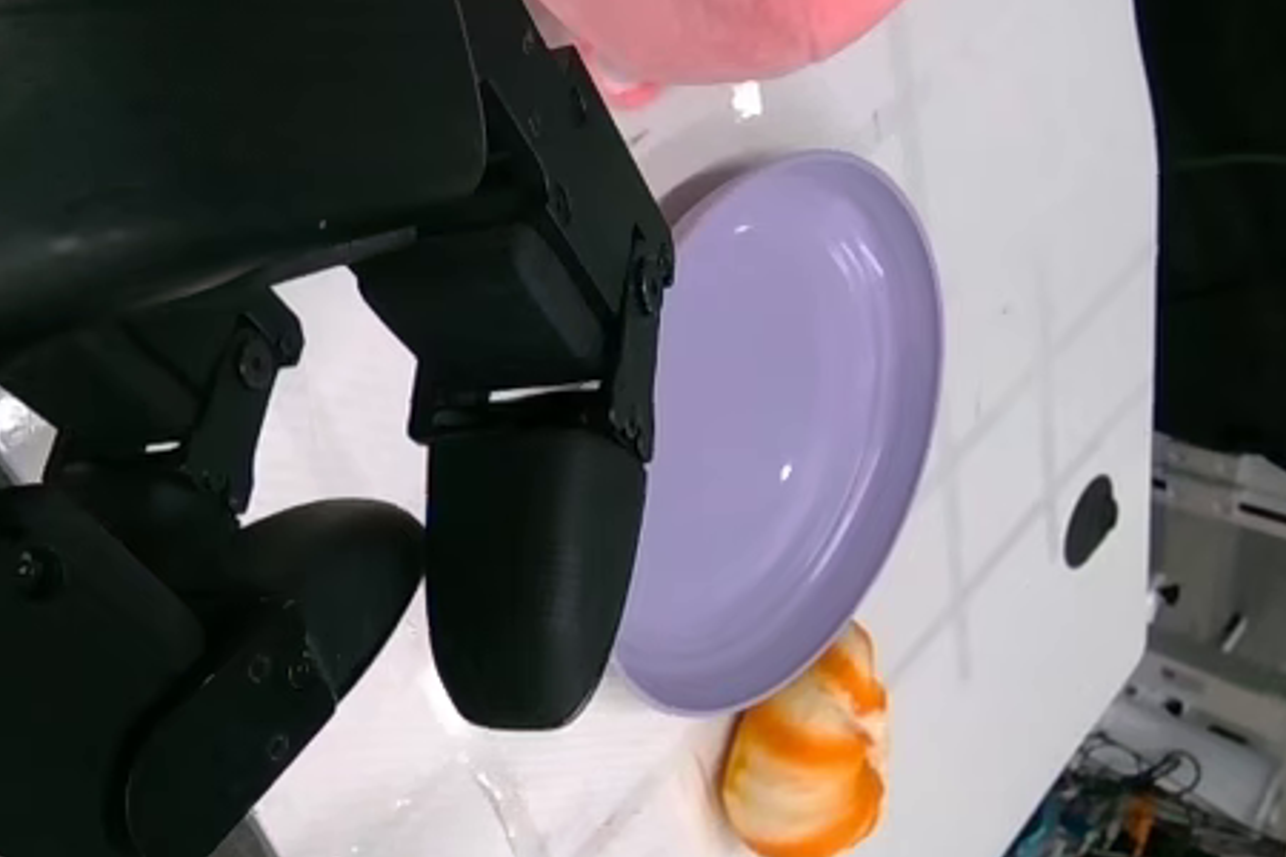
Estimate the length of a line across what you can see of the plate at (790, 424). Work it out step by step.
Physical span ≈ 20.7 cm
Edge pixels: (751, 703), (829, 151)
Span in the image = √((829 - 751)² + (703 - 151)²) = 557 px
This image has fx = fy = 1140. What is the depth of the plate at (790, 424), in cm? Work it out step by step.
Distance from the camera = focal length · physical span / span in the image = 1140 · 20.7 / 557 = 42.4 cm
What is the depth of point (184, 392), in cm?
12.1
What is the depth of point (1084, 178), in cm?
54.4
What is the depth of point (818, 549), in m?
0.46
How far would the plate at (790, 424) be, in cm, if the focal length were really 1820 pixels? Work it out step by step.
Distance from the camera = focal length · physical span / span in the image = 1820 · 20.7 / 557 = 67.6 cm
